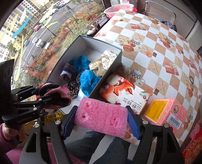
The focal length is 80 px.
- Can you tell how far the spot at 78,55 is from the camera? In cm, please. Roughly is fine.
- 36 cm.
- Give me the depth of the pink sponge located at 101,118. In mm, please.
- 94 mm.
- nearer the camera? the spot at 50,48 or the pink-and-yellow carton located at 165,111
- The pink-and-yellow carton located at 165,111.
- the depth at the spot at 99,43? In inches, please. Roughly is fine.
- 11 in.
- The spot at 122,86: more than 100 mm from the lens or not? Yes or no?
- Yes.
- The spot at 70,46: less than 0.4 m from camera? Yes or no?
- Yes.
